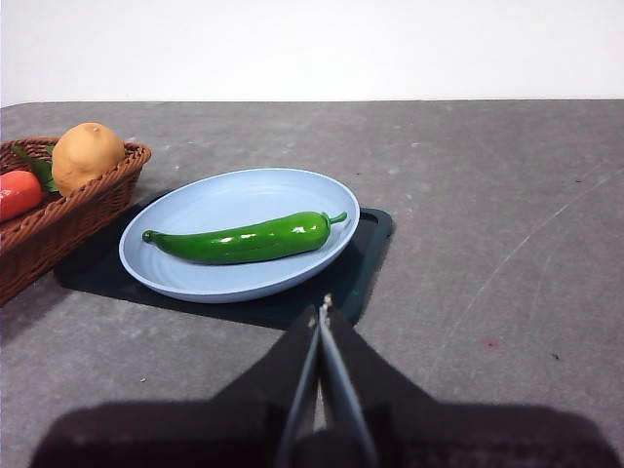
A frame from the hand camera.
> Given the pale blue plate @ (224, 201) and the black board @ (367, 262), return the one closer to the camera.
the black board
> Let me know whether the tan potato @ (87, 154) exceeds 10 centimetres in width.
nope
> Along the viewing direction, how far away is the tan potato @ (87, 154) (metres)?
0.394 metres
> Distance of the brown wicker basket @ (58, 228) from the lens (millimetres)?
364 millimetres
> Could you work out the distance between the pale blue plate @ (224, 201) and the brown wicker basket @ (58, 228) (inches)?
5.7 inches
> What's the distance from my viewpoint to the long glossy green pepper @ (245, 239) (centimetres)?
34.3 centimetres
